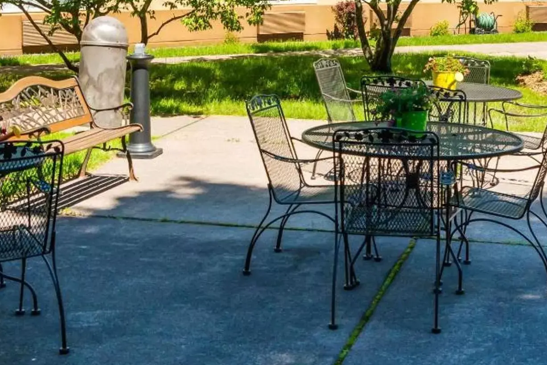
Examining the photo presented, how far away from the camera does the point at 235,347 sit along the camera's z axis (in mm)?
6529

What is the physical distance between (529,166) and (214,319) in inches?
175

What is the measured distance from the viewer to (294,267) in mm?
8182

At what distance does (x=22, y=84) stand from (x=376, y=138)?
4.63 metres

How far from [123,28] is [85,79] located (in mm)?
837

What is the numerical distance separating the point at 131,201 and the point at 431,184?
144 inches

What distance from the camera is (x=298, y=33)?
30106mm

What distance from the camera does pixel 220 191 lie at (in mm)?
10785

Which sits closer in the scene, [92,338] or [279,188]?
[92,338]

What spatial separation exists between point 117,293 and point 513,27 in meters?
27.8

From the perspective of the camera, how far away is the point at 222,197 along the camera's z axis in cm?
1050

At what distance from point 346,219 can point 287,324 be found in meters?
1.01

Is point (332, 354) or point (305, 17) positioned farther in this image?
point (305, 17)

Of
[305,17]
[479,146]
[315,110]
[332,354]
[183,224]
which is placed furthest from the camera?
[305,17]

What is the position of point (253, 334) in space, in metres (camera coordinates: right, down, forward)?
(-0.11, 0.87, 6.75)

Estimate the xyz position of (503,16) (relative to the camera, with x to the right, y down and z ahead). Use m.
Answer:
(6.67, -4.85, 33.81)

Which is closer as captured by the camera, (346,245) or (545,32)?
(346,245)

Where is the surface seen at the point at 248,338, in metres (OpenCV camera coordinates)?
(-0.14, 0.88, 6.68)

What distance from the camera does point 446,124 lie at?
8919 millimetres

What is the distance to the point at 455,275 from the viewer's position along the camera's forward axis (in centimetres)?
798

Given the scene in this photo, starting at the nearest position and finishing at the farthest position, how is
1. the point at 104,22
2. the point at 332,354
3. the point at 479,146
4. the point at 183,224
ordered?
the point at 332,354 → the point at 479,146 → the point at 183,224 → the point at 104,22

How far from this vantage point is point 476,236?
9.09 meters

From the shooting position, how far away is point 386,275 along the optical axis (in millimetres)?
7995
